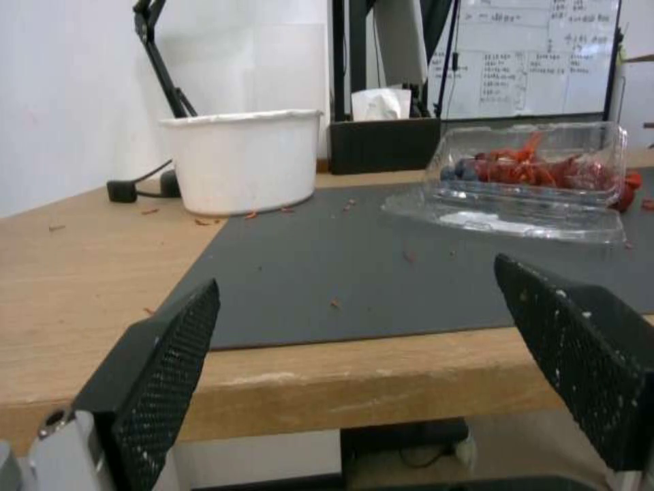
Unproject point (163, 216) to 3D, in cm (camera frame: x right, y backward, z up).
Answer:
(-21.5, -43.9, 3.2)

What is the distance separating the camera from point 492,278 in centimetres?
22.6

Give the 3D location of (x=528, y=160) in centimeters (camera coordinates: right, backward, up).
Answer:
(26.1, -42.2, 8.5)

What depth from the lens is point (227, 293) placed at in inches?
8.97

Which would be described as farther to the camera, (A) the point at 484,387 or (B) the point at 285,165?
(B) the point at 285,165

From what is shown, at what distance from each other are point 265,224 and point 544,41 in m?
2.901

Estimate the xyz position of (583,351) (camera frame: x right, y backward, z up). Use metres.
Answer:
(0.061, -0.077, -0.018)

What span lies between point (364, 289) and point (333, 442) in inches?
35.16

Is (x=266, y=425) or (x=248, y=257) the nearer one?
(x=266, y=425)

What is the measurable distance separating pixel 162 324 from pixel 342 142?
23.65 inches

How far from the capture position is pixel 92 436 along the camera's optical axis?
0.065m

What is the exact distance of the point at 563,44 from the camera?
8.048 ft

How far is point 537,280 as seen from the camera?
95 millimetres

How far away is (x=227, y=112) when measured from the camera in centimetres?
74.3

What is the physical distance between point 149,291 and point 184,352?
17.1 cm

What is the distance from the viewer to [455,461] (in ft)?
3.545

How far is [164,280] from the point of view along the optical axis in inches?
10.13

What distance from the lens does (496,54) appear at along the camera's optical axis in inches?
95.68

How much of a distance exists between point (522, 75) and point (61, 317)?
9.805 ft

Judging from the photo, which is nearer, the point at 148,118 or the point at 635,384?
the point at 635,384

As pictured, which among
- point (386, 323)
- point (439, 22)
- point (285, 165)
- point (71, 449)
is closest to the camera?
point (71, 449)

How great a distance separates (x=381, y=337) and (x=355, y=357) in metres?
0.020

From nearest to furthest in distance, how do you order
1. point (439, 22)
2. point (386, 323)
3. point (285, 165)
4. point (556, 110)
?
point (386, 323), point (285, 165), point (439, 22), point (556, 110)
